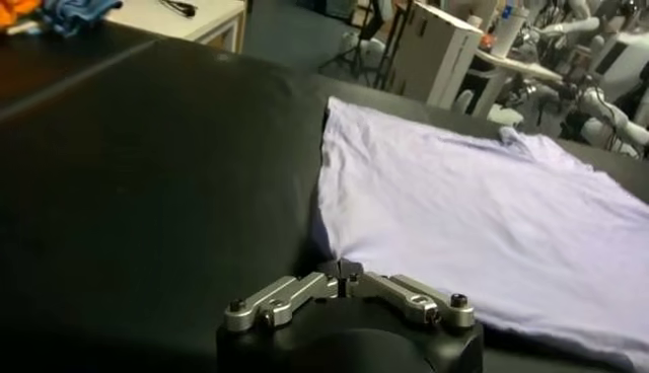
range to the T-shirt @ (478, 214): 0.390 m
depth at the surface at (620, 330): 0.286 m
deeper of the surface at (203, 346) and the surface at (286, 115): the surface at (286, 115)
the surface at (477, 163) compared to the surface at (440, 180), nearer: the surface at (440, 180)
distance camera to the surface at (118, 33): 0.590 m
